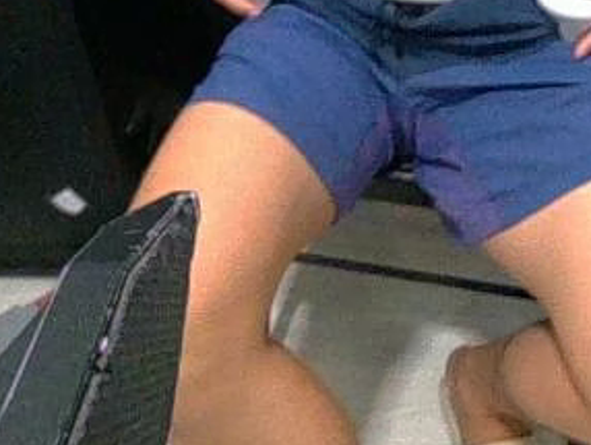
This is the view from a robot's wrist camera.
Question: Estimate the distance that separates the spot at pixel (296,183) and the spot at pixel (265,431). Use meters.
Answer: Roughly 0.186 meters

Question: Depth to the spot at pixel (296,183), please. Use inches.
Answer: Roughly 26.7 inches

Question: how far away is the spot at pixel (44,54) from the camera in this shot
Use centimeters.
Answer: Roughly 98.9 centimeters

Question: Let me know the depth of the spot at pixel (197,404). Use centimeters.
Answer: Roughly 61.2 centimeters

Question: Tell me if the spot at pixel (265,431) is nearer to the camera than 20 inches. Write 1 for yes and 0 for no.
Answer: 0

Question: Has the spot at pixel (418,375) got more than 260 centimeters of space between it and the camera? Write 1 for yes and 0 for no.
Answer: 0

